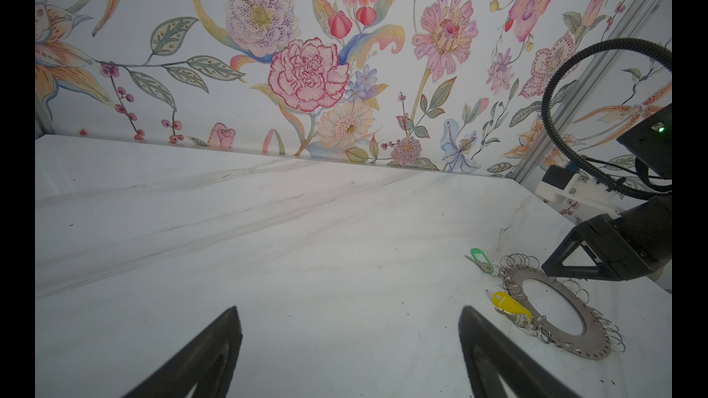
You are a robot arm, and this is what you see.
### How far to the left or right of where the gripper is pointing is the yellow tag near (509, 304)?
233 mm to the right

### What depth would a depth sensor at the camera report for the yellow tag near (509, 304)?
Approximately 323 mm

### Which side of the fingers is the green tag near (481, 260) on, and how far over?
230 mm to the right

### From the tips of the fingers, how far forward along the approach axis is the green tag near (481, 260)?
Approximately 231 mm

